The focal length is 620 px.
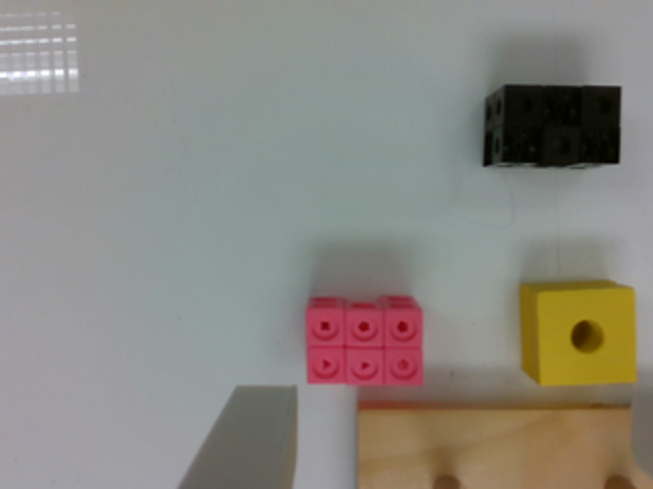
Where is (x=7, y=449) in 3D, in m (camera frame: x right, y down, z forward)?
(-0.181, 0.116, 0.356)

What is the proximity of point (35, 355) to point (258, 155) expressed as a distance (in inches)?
6.58

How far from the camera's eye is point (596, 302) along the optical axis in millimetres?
324

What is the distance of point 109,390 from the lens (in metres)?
0.35

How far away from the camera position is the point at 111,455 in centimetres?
35.7

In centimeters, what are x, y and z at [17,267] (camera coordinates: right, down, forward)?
(-17.2, 1.4, 35.0)

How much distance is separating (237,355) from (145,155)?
4.82 inches

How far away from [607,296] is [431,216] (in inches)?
3.87

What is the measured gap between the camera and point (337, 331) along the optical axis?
31.6cm

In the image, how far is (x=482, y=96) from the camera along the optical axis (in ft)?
1.13

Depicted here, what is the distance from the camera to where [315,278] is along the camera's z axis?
13.82 inches

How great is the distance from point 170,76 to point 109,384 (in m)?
0.17

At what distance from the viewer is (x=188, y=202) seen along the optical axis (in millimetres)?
348

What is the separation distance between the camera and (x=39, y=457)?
1.169ft

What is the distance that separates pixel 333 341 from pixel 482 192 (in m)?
0.12

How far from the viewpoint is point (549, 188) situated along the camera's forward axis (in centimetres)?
34.8

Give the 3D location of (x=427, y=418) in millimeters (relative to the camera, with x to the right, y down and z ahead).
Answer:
(54, 96, 341)

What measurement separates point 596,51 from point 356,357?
0.692ft
